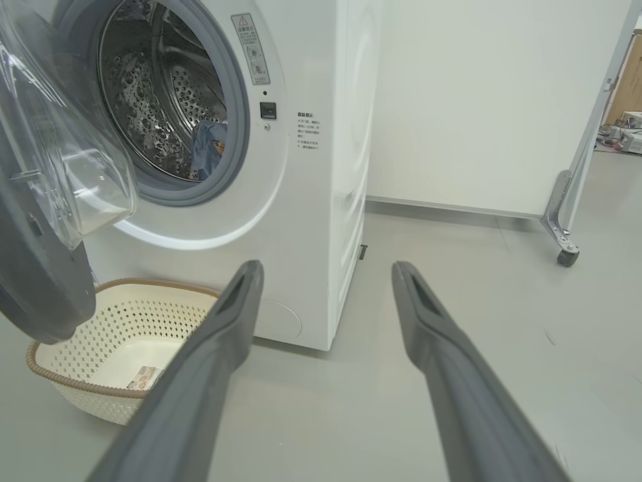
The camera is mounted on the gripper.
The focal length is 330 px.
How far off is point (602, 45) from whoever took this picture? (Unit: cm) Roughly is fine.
82
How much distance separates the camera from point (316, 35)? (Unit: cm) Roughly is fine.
39
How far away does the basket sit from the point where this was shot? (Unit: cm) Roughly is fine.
45
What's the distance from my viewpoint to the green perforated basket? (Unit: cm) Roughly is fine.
not in this picture
